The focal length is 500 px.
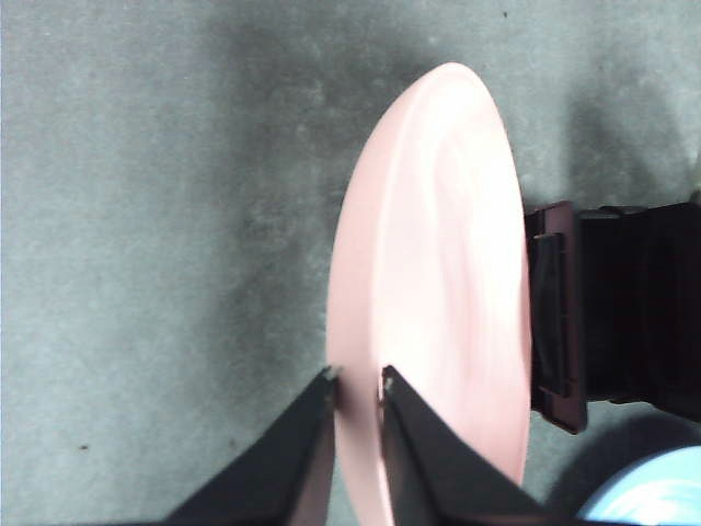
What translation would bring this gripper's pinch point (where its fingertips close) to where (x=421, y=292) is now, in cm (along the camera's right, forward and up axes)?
(2.3, 6.9, 1.9)

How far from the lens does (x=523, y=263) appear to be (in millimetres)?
259

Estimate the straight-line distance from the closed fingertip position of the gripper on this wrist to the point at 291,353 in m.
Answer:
0.16

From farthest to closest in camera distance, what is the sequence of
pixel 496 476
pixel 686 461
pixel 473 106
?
1. pixel 686 461
2. pixel 473 106
3. pixel 496 476

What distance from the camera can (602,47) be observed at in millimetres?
322

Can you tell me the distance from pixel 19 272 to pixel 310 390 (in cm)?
21.9

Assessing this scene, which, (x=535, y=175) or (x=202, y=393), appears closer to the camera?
(x=202, y=393)

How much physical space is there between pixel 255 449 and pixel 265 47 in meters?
0.25

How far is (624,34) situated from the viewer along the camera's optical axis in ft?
1.07

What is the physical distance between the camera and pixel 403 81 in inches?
11.64

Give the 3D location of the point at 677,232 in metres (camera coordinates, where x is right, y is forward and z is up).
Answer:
(0.158, 0.249, 0.015)

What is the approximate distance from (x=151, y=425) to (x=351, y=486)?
180mm

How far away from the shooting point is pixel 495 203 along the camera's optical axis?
0.25m

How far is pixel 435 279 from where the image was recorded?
20.4cm

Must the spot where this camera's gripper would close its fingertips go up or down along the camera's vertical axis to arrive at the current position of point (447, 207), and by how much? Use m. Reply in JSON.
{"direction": "up", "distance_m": 0.054}

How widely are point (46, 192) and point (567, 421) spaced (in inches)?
11.14

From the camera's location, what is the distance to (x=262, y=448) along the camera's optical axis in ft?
0.28

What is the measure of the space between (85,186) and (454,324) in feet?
0.66

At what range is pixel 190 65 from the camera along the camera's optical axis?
0.895ft

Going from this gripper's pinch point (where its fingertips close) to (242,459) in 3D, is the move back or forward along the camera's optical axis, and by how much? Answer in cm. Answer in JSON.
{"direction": "back", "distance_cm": 4.1}

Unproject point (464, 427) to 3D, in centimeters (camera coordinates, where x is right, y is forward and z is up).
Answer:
(4.5, 21.1, -7.0)

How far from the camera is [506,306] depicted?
0.25 meters

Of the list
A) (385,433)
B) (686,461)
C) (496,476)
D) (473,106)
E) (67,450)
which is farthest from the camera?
(686,461)

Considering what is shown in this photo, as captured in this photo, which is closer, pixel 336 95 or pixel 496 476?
pixel 496 476

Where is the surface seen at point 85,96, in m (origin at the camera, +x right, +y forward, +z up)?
(-0.143, 0.262, 0.087)

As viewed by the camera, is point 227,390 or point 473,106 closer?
point 473,106

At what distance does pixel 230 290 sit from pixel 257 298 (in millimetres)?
15
